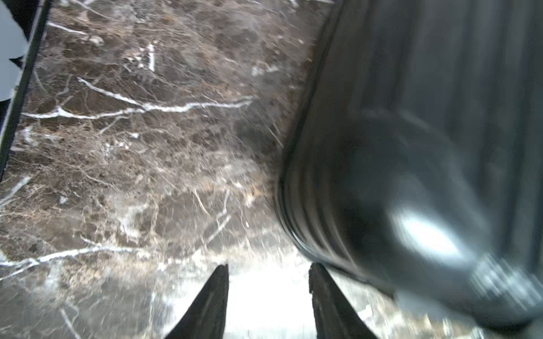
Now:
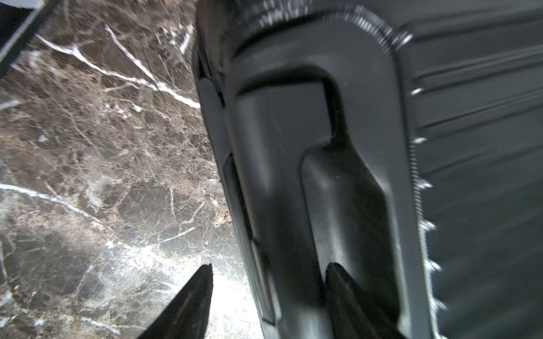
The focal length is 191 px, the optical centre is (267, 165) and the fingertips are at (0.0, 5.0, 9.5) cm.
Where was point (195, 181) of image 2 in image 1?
[212, 174]
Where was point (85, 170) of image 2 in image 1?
[111, 210]
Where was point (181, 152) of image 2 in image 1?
[189, 155]
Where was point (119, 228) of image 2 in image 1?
[164, 248]
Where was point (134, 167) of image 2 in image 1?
[153, 188]
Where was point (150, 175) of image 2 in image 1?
[171, 188]
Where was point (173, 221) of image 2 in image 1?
[209, 219]
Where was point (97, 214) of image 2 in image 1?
[138, 244]
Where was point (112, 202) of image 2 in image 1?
[147, 227]
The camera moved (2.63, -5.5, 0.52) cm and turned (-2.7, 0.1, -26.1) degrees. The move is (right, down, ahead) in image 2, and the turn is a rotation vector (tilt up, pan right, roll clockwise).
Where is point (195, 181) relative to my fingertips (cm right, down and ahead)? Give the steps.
In image 1: (212, 174)
Lens distortion: small
With the camera's turn undone = (212, 174) rotated by (2.7, -0.1, 26.1) degrees = (215, 140)
Disparity in y = 140 - 181 = -41 px
Pixels from centre = 140 - 165 = -25 px
Depth = (focal length * move down - pixels from centre * move ahead) / disparity = (191 * (-5.5) - (-25) * 0.52) / (-41) = (-1050.5 - (-13)) / (-41) = -1037.5 / (-41) = 25.3 cm
Right of the camera: about -9.7 cm
Down from the camera: about 2.0 cm
From the fingertips = (right, down, depth) - fingertips = (-9.7, 2.0, 25.3) - (0.0, 5.0, 9.5) = (-9.7, -3.0, 15.8) cm
Would the fingertips close on that exact spot? no
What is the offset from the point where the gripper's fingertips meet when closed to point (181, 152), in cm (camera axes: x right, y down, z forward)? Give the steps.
In image 1: (189, 155)
Lens distortion: small
With the camera's turn undone = (189, 155) rotated by (2.7, -0.1, 26.1) degrees = (202, 113)
Disparity in y = 113 - 152 = -39 px
Pixels from centre = 113 - 165 = -52 px
Depth = (focal length * move down - pixels from centre * move ahead) / disparity = (191 * (-5.5) - (-52) * 0.52) / (-39) = (-1050.5 - (-27.04)) / (-39) = -1023.46 / (-39) = 26.2 cm
Right of the camera = (x - centre x) * depth / focal length = (181 - 267) * 26.2 / 191 = -11.8 cm
Down from the camera = (y - centre y) * depth / focal length = (152 - 165) * 26.2 / 191 = -1.8 cm
From the fingertips = (right, down, depth) - fingertips = (-11.8, -1.8, 26.2) - (0.0, 5.0, 9.5) = (-11.8, -6.8, 16.7) cm
Would the fingertips close on that exact spot? no
